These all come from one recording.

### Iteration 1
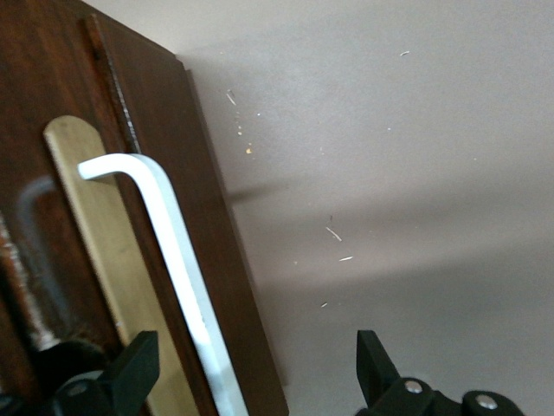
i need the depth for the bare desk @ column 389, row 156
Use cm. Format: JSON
{"value_cm": 26.5}
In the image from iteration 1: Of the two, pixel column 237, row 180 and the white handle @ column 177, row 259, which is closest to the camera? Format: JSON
{"value": "white handle @ column 177, row 259"}
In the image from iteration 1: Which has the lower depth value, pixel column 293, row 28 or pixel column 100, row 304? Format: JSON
{"value": "pixel column 100, row 304"}

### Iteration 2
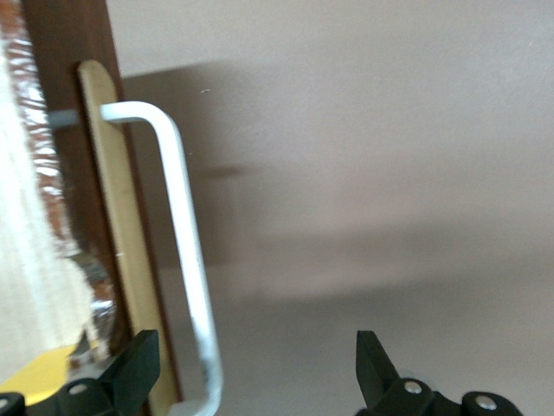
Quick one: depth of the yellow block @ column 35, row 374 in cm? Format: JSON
{"value_cm": 17.8}
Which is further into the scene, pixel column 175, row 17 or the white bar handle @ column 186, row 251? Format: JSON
{"value": "pixel column 175, row 17"}

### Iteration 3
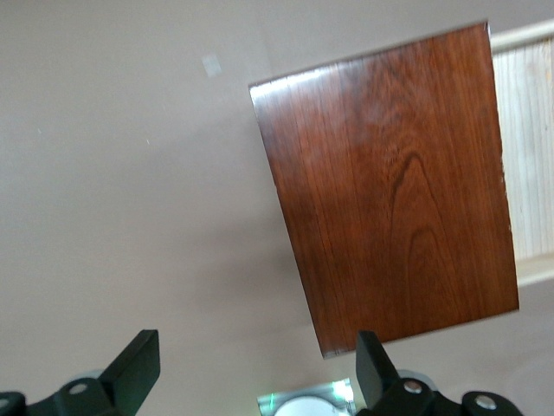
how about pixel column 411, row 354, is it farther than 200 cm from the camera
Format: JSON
{"value": false}
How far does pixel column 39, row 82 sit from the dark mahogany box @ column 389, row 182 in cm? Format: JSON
{"value_cm": 57.5}
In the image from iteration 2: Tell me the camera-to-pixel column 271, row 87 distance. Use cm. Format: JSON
{"value_cm": 28.8}
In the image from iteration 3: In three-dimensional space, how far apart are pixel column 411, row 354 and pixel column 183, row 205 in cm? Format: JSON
{"value_cm": 53.3}
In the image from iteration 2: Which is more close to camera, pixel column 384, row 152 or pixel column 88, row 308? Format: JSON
{"value": "pixel column 88, row 308"}
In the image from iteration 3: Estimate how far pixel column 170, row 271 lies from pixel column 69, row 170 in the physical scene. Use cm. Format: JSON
{"value_cm": 25.0}
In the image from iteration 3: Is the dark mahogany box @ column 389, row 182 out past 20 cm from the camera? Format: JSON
{"value": true}
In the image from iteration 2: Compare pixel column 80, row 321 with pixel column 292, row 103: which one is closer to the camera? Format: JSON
{"value": "pixel column 80, row 321"}
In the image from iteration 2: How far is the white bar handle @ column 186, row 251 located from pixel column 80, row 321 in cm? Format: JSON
{"value_cm": 8.9}
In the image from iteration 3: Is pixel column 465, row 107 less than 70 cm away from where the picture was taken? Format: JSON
{"value": true}
